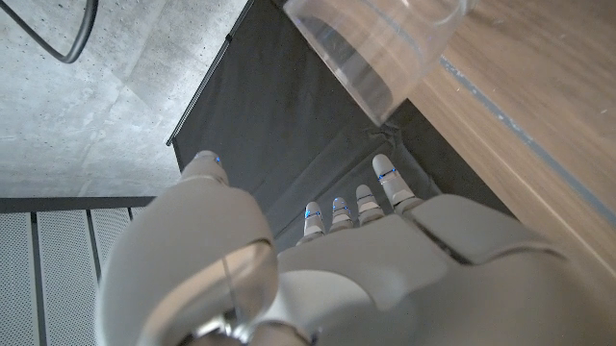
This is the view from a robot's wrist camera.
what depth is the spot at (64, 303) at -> Seen from the camera, the spot at (64, 303) lies at a depth of 1005 mm.
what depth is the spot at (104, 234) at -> Seen from the camera, the spot at (104, 234) lies at a depth of 1247 mm.
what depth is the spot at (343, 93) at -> Seen from the camera, the spot at (343, 93) lies at a depth of 591 mm.
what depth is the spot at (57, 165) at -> Seen from the camera, the spot at (57, 165) lies at a depth of 1050 mm.
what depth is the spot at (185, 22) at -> Seen from the camera, the spot at (185, 22) lies at a depth of 842 mm.
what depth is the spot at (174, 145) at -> Seen from the camera, the spot at (174, 145) lies at a depth of 1048 mm.
